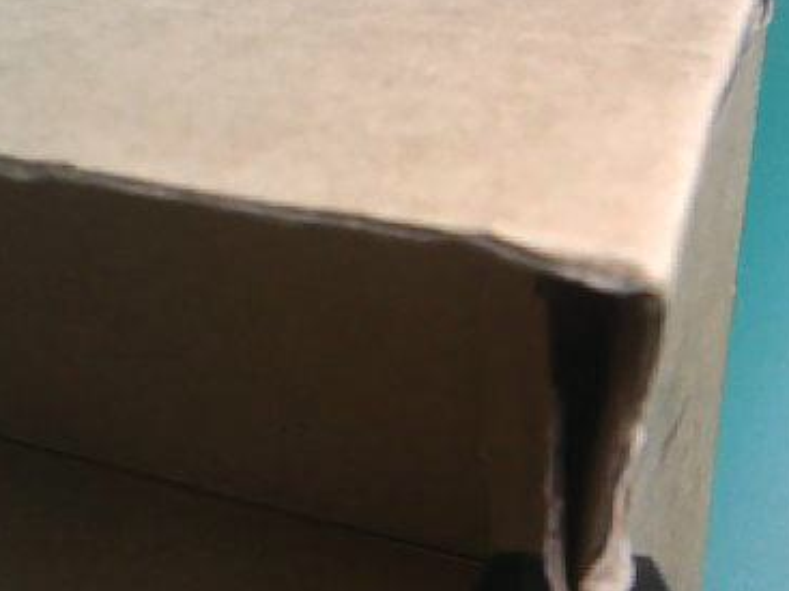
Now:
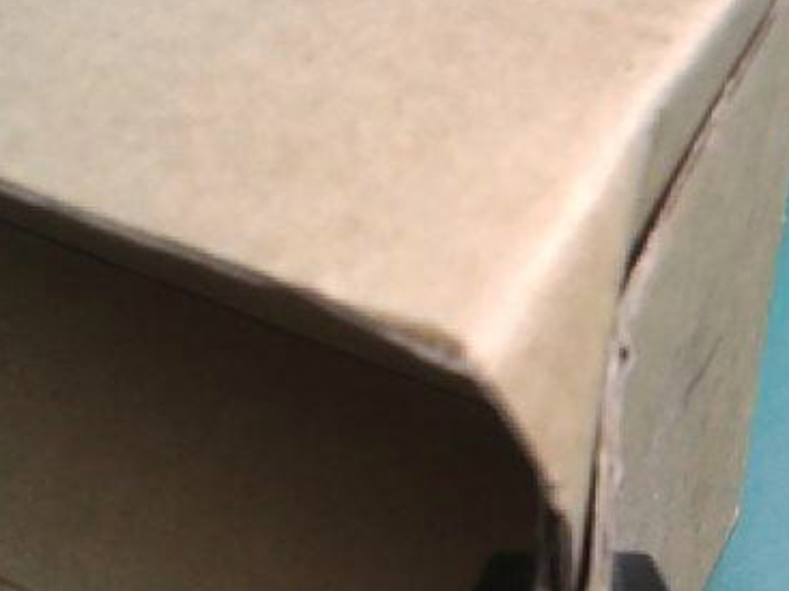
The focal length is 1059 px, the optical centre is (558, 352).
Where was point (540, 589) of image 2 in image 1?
on the gripper
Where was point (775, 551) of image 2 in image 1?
out of view
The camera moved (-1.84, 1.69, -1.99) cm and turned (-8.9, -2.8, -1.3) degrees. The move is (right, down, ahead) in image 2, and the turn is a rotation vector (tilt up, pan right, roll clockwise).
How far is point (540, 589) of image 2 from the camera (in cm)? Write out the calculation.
Same point in image 1: it moves with the camera, so can't triangulate
Estimated depth ≈ 10.4 cm
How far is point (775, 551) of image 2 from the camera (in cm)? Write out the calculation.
Same point in image 1: out of view, so can't triangulate
Estimated depth ≈ 27.9 cm
